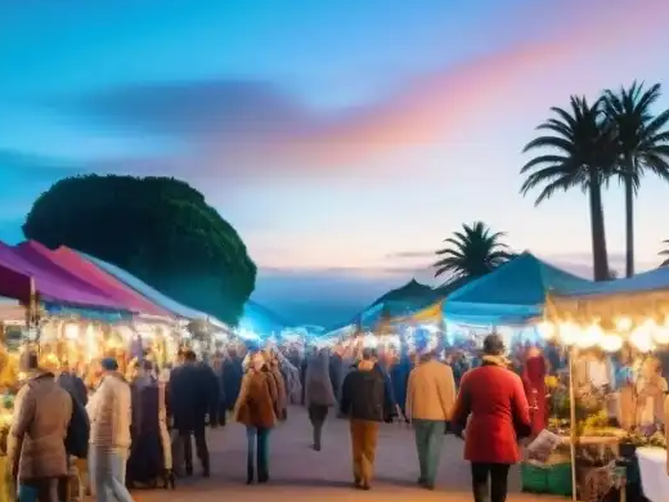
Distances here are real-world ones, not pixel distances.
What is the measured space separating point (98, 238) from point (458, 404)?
66735 mm

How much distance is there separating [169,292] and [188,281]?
3.51 metres

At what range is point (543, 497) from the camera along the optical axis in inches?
625

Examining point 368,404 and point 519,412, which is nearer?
point 519,412

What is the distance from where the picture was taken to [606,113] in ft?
162

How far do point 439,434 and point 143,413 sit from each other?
4220mm

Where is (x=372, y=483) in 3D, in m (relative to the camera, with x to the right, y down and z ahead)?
(0.55, 3.36, 17.28)

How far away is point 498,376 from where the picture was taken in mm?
12153

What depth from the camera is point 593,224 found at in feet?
167

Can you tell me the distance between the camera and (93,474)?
12675 millimetres

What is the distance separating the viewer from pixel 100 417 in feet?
40.5

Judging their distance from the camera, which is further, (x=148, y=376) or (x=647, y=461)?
(x=148, y=376)

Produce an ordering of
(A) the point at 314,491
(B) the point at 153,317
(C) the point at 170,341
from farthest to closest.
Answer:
(C) the point at 170,341
(B) the point at 153,317
(A) the point at 314,491

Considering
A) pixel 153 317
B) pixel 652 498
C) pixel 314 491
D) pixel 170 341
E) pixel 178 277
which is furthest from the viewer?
pixel 178 277

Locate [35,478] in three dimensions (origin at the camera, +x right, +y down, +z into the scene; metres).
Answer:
(-2.70, 2.05, 10.72)

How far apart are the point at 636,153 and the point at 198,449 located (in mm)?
34650

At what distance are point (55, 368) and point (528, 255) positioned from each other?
52.8ft

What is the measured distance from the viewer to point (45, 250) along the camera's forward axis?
73.2 feet

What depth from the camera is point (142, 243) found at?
76503mm

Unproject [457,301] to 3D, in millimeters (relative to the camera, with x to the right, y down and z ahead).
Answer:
(2596, 1083, 25555)

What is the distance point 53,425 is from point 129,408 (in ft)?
5.88

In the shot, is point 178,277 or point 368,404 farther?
point 178,277

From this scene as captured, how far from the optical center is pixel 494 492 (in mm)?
12201
